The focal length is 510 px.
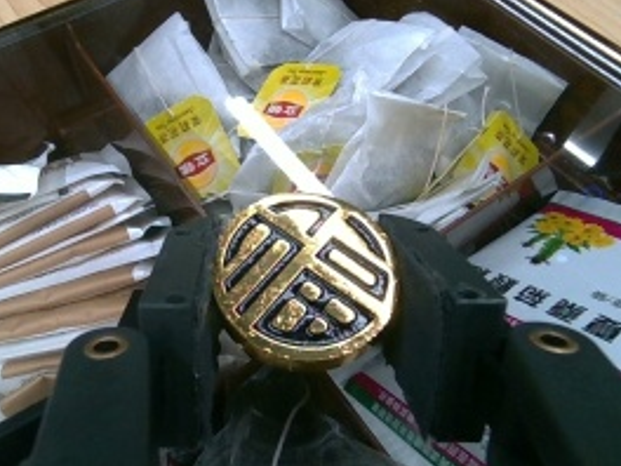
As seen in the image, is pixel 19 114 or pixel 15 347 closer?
pixel 15 347

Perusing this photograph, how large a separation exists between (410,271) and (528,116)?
0.374 feet

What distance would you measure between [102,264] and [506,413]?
0.332 feet

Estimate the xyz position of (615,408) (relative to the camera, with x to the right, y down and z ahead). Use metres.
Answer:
(0.033, 0.019, 0.060)

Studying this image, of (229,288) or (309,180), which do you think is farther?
(309,180)

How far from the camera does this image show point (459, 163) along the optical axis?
16.3cm

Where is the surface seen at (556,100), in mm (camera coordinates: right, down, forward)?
(78, -43, 173)

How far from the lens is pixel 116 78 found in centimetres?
17.2

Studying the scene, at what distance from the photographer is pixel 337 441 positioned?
10.2cm

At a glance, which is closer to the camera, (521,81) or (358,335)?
(358,335)

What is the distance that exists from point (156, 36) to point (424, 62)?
90 mm

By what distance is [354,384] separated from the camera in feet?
0.471

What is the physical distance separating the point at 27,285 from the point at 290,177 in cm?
7.5

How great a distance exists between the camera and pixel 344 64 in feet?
0.530

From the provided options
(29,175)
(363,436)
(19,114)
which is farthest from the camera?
(19,114)

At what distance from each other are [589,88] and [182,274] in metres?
0.143

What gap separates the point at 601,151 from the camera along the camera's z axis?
0.169m

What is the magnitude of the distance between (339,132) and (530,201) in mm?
70

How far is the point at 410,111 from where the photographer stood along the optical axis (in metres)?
0.151

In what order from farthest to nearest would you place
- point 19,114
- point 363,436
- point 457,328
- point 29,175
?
1. point 19,114
2. point 29,175
3. point 363,436
4. point 457,328

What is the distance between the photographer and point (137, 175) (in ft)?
0.513

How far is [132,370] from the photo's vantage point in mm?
61

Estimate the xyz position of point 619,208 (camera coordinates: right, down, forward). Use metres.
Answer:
(0.093, -0.008, 0.166)
